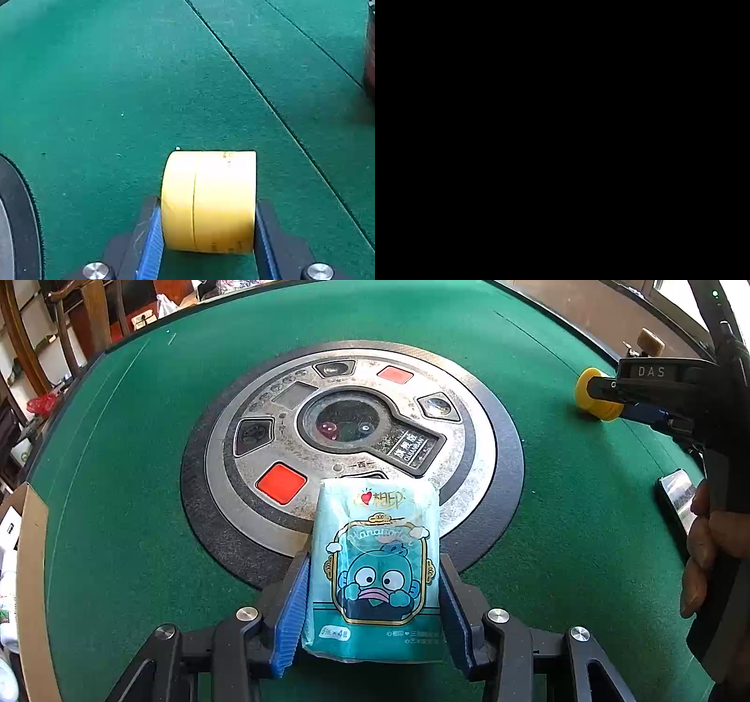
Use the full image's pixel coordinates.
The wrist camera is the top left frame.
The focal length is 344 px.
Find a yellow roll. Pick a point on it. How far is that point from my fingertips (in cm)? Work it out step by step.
Where the fingertips would meet: at (211, 213), depth: about 12.9 cm
Yellow roll: at (209, 200), depth: about 11.1 cm
Ahead = object depth - fingertip depth = 11.1 - 12.9 = -1.8 cm
Right of the fingertips: about -0.1 cm
Down from the fingertips: about -0.9 cm
Total distance = sqrt(ahead^2 + right^2 + down^2) = sqrt((-1.8)^2 + (-0.1)^2 + (-0.9)^2) = 2.0 cm
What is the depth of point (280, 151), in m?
0.160
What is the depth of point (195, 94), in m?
0.199
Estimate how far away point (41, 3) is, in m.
0.358
